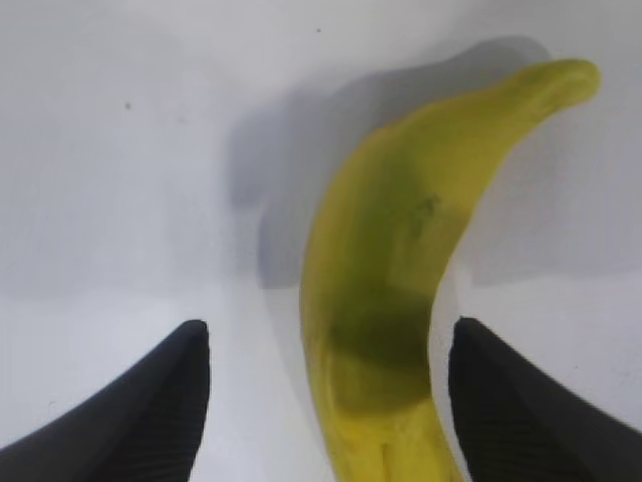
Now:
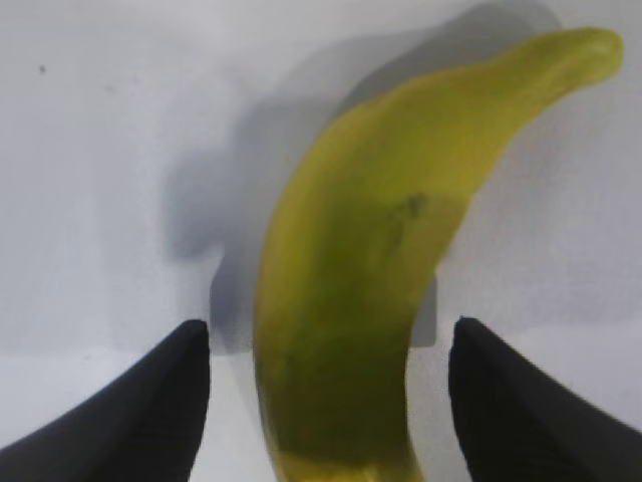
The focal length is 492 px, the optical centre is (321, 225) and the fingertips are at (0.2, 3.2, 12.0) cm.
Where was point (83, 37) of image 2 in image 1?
[160, 79]
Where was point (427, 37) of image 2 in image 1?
[440, 70]
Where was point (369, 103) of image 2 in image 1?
[392, 126]
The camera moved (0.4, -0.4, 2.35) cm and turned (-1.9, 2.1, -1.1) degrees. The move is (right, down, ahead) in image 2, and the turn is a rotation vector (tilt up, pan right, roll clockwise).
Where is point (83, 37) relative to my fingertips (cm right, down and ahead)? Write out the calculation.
Match in image 1: (160, 79)
Lens distortion: small
Corrected for the turn = (160, 79) rotated by (1.9, -2.1, 1.1) degrees = (141, 56)
Shift in x = 141 - 83 = 58 px
Pixels from centre = 141 - 321 = -180 px
Depth = (focal length * move right - pixels from centre * move ahead) / shift = (492 * 0.4 - (-180) * 2.35) / 58 = (196.8 - (-423)) / 58 = 619.8 / 58 = 10.7 cm
Right of the camera = (x - centre x) * depth / focal length = (83 - 321) * 10.7 / 492 = -5.2 cm
Down from the camera = (y - centre y) * depth / focal length = (37 - 225) * 10.7 / 492 = -4.1 cm
From the fingertips = (right, down, depth) - fingertips = (-5.2, -4.1, 10.7) - (0.2, 3.2, 12.0) = (-5.4, -7.3, -1.3) cm
Between the fingers? no
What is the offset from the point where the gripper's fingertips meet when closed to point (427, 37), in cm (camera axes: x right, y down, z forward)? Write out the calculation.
Match in image 1: (440, 70)
Lens distortion: small
Corrected for the turn = (440, 70) rotated by (1.9, -2.1, 1.1) degrees = (425, 55)
Shift in y = 55 - 37 = 18 px
Pixels from centre = 55 - 225 = -170 px
Depth = (focal length * move down - pixels from centre * move ahead) / shift = (492 * (-0.4) - (-170) * 2.35) / 18 = (-196.8 - (-399.5)) / 18 = 202.7 / 18 = 11.3 cm
Right of the camera = (x - centre x) * depth / focal length = (427 - 321) * 11.3 / 492 = 2.4 cm
Down from the camera = (y - centre y) * depth / focal length = (37 - 225) * 11.3 / 492 = -4.3 cm
From the fingertips = (right, down, depth) - fingertips = (2.4, -4.3, 11.3) - (0.2, 3.2, 12.0) = (2.2, -7.5, -0.7) cm
Between the fingers? no
